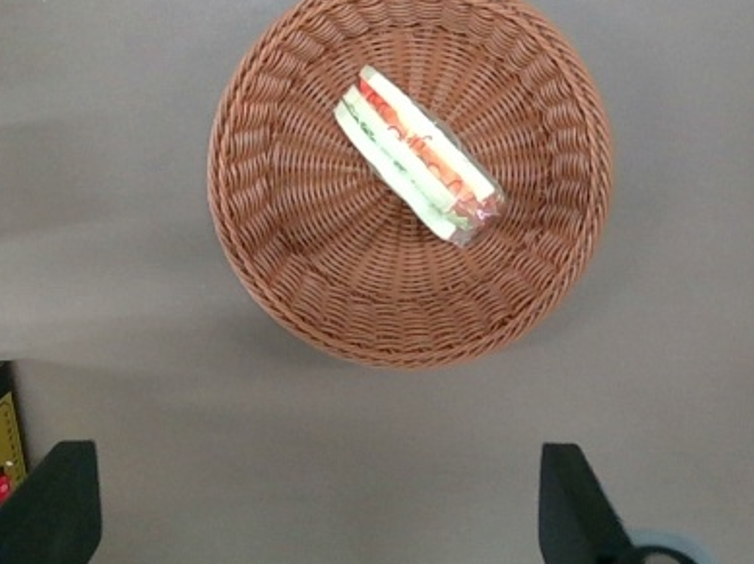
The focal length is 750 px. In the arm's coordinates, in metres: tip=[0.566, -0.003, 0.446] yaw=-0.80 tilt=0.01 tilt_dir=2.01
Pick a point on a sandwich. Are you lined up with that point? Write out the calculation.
Sandwich: pixel (417, 156)
Spot straight below the gripper: (368, 191)
Offset right in the picture ≈ 0.035 m
Offset up in the picture ≈ 0.034 m
Picture right, in the arm's axes = (cos(yaw), sin(yaw)) = (cos(-0.80), sin(-0.80)) = (0.697, -0.717)
Picture up, in the arm's axes = (-sin(yaw), cos(yaw)) = (0.717, 0.697)
Move = offset right · picture right + offset up · picture up = 0.035 · (0.697, -0.717) + 0.034 · (0.717, 0.697) = (0.049, -0.001) m
Goal = tip + move = (0.566, -0.003) + (0.049, -0.001) = (0.615, -0.004) m
Length of the move = √(0.049² + (-0.001)²) = 0.049 m
Lined up (within 0.02 m)? 0.049 ≥ 0.02, so no
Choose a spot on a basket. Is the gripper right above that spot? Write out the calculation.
Basket: pixel (282, 243)
Spot straight below the gripper: (368, 191)
Offset right in the picture ≈ -0.068 m
Offset up in the picture ≈ -0.040 m
Picture right, in the arm's axes = (cos(yaw), sin(yaw)) = (cos(-0.80), sin(-0.80)) = (0.697, -0.717)
Picture up, in the arm's axes = (-sin(yaw), cos(yaw)) = (0.717, 0.697)
Move = offset right · picture right + offset up · picture up = -0.068 · (0.697, -0.717) + (-0.040) · (0.717, 0.697) = (-0.076, 0.021) m
Goal = tip + move = (0.566, -0.003) + (-0.076, 0.021) = (0.490, 0.018) m
Length of the move = √((-0.076)² + 0.021²) = 0.079 m
Lined up (within 0.02 m)? 0.079 ≥ 0.02, so no
